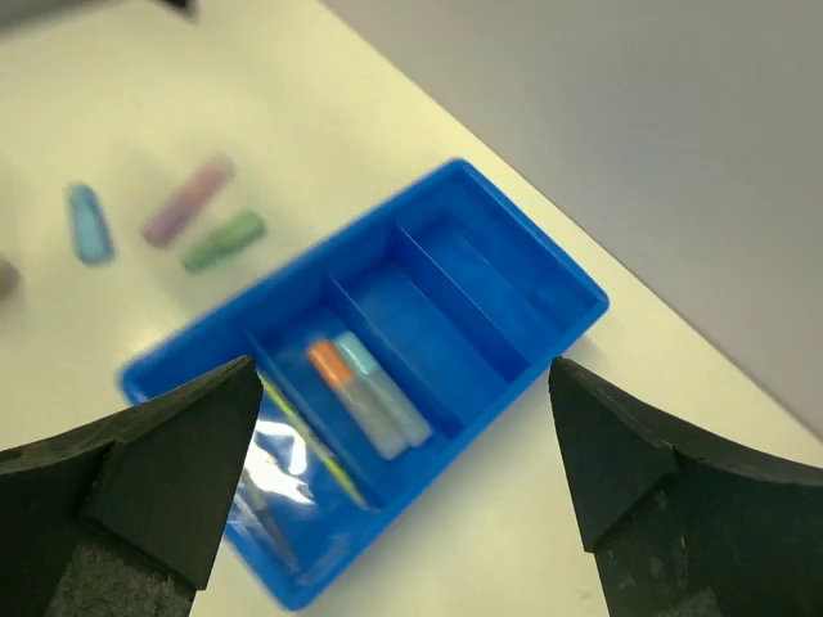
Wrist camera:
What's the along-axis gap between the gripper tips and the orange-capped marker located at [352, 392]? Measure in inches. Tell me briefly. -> Around 5.4 inches to go.
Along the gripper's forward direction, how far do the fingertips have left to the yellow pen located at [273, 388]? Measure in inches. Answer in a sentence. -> It's 5.4 inches.
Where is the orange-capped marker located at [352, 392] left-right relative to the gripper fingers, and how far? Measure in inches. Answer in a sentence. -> I'd say 2.1 inches left.
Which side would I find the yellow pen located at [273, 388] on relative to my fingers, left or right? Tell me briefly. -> From what I can see, left.
